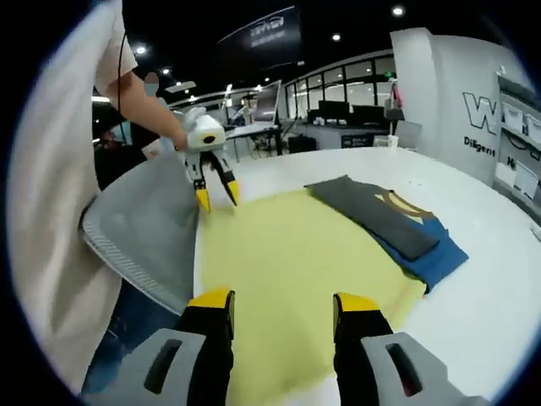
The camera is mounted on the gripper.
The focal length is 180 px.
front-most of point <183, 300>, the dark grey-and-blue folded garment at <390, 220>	point <183, 300>
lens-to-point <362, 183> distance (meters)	0.442
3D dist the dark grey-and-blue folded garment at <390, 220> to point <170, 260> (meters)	0.373
